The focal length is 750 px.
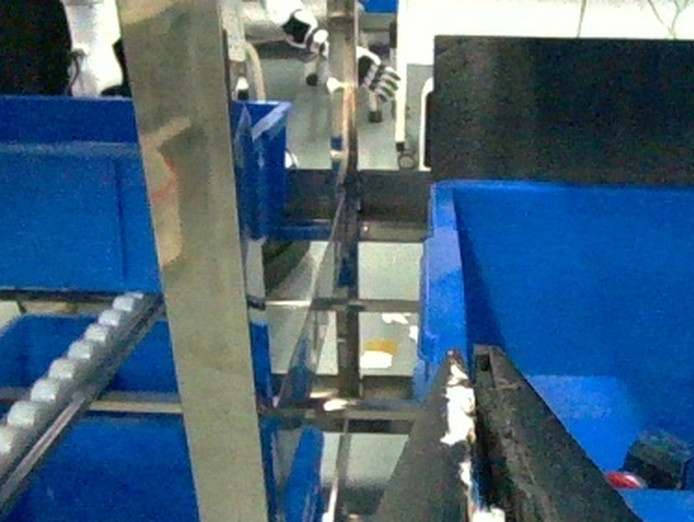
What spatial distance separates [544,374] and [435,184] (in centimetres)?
18.5

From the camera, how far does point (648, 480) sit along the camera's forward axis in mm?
475

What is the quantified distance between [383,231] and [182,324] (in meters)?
0.82

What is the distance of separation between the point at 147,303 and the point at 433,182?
0.41m

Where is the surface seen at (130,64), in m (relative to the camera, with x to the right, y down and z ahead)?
(-0.083, -0.076, 0.293)

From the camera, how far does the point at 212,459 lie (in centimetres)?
38.7

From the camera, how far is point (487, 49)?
0.54 metres

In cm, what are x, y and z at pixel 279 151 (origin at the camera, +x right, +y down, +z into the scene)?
(-8.6, -14.1, 96.6)

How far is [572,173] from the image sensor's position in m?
0.57

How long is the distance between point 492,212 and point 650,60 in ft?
0.53

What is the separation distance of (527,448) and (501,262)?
51.4 centimetres

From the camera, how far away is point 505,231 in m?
0.57

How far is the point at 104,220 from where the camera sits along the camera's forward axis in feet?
2.64

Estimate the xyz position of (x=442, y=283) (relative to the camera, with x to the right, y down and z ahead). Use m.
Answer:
(0.054, 0.012, 0.424)

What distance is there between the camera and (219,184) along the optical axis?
30.2 cm

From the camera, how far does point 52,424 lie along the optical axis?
0.64m

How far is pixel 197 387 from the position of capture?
360 mm

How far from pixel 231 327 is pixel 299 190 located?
78.8 centimetres
